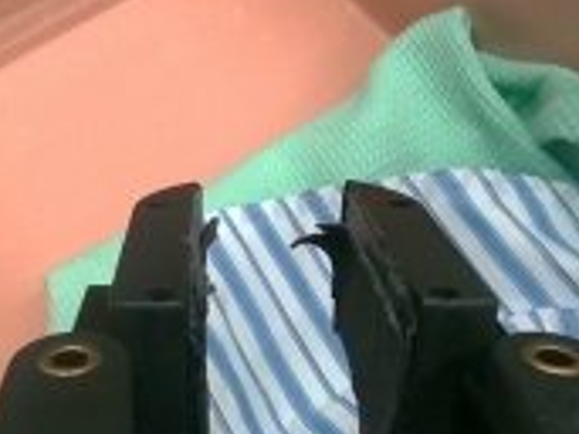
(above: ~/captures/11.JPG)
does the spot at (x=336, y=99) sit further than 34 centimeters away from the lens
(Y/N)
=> N
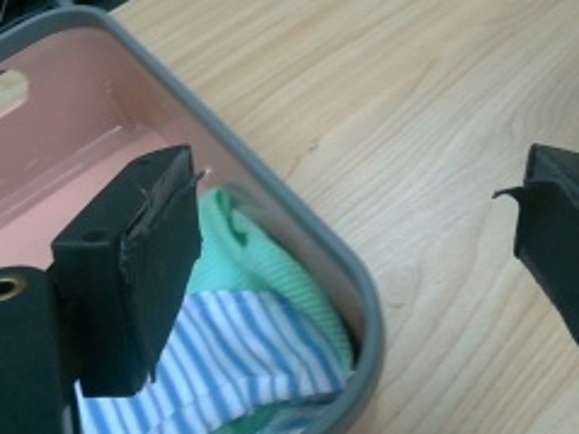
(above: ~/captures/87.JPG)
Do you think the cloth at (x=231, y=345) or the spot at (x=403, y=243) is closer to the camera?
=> cloth at (x=231, y=345)
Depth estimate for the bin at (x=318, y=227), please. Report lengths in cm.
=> 18.1
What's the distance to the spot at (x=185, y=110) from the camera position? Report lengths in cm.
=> 23.8
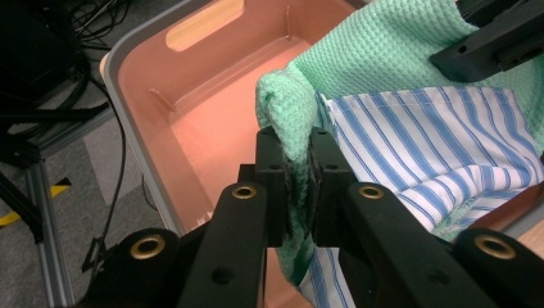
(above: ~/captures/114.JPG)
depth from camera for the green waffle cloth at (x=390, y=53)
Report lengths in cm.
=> 11.7
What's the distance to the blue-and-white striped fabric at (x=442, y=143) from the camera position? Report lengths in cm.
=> 12.6
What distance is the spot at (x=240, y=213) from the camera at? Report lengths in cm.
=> 6.7
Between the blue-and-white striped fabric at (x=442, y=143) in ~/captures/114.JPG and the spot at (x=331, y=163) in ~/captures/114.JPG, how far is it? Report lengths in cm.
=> 7.4
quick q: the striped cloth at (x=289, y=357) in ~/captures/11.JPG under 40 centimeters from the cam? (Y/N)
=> Y
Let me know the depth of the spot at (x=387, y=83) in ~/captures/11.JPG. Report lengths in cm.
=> 22.2
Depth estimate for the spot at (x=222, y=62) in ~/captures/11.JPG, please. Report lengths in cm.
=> 26.6
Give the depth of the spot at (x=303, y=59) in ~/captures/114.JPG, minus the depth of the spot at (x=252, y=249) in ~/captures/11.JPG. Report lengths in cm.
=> -6.6
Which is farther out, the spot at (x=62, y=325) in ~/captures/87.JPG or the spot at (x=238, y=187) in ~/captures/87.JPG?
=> spot at (x=238, y=187) in ~/captures/87.JPG
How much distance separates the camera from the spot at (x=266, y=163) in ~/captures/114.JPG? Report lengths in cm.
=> 8.6
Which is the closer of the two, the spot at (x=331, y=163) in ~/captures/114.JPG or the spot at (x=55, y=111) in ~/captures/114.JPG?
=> spot at (x=331, y=163) in ~/captures/114.JPG
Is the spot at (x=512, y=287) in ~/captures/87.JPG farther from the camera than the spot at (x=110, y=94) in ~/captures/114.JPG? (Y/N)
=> Y
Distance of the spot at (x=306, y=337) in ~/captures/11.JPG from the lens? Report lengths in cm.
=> 18.7
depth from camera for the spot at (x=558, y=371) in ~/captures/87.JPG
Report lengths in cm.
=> 22.0
